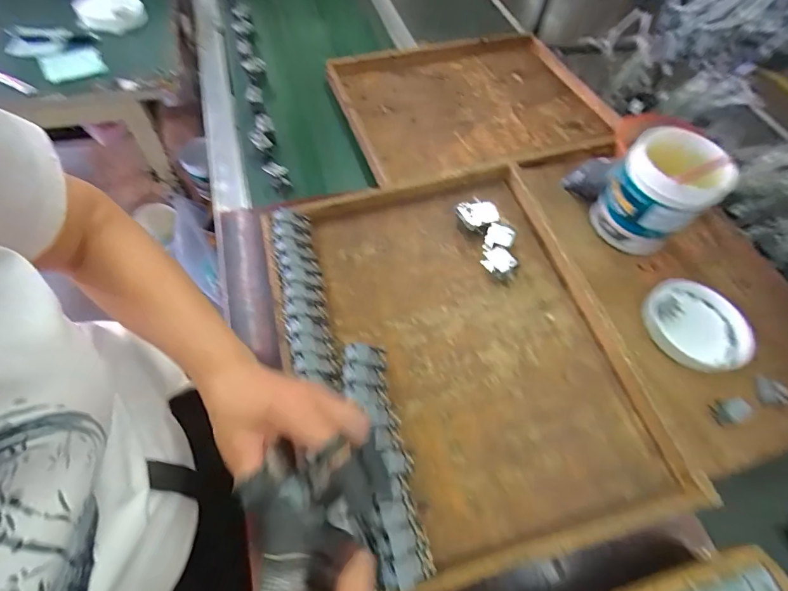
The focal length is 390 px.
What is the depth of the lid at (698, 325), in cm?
51.1
